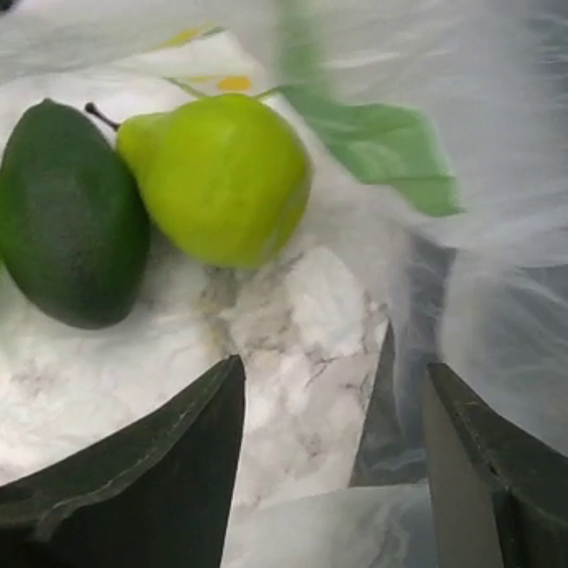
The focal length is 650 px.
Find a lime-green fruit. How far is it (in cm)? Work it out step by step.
Position in the image: (222, 170)
Edges: (188, 104), (266, 260)
Size in the image = sqrt((266 - 188)**2 + (260 - 104)**2) = 174 px
Real size ~ 6.8 cm
Depth = focal length * real size / size in the image = 650 * 6.8 / 174 = 25.4 cm
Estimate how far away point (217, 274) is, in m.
0.30
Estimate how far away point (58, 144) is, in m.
0.25
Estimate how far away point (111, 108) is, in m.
0.32
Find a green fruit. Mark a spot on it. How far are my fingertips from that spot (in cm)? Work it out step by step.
Where the fingertips would meet: pixel (333, 380), depth ~ 14.9 cm
Green fruit: pixel (71, 228), depth ~ 24.3 cm
Forward = object depth - fingertip depth = 24.3 - 14.9 = 9.4 cm
Right of the fingertips ~ -10.3 cm
Down from the fingertips ~ -4.5 cm
Distance = sqrt(forward**2 + right**2 + down**2) = sqrt(9.4**2 + (-10.3)**2 + (-4.5)**2) = 14.7 cm
